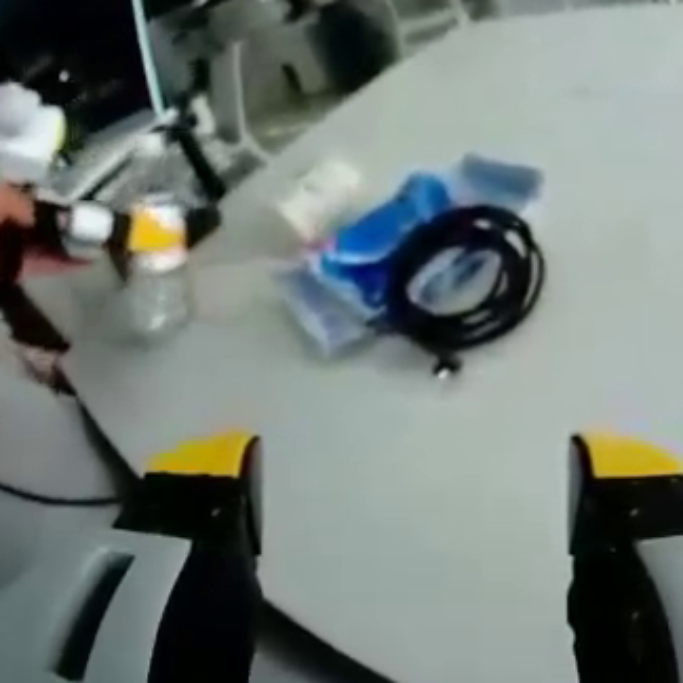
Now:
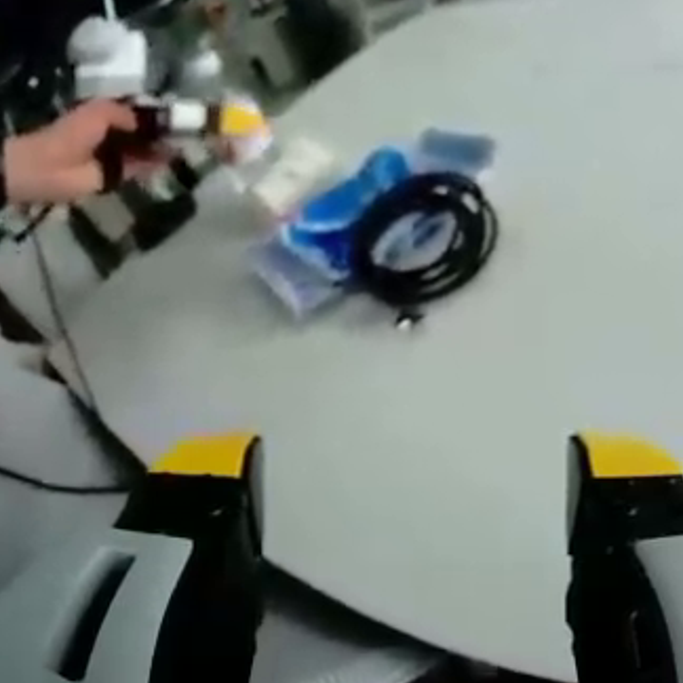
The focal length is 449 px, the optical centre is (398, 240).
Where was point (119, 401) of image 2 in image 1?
[128, 420]
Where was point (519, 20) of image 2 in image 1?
[559, 40]
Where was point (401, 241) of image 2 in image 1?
[440, 279]
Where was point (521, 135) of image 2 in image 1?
[566, 167]
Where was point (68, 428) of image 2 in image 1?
[74, 443]
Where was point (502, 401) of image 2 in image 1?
[544, 463]
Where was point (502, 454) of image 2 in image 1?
[541, 520]
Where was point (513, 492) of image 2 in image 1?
[550, 560]
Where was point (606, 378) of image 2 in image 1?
[652, 442]
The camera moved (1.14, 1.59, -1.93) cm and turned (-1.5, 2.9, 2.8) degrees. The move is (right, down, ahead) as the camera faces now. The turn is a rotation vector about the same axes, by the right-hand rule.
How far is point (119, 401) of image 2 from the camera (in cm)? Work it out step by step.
Same point in image 1: (128, 420)
Lens distortion: too large to triangulate
Depth by eye ≈ 30.2 cm
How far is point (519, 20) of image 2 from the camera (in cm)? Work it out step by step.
Same point in image 1: (559, 40)
Lens distortion: too large to triangulate
Depth by eye ≈ 75.3 cm
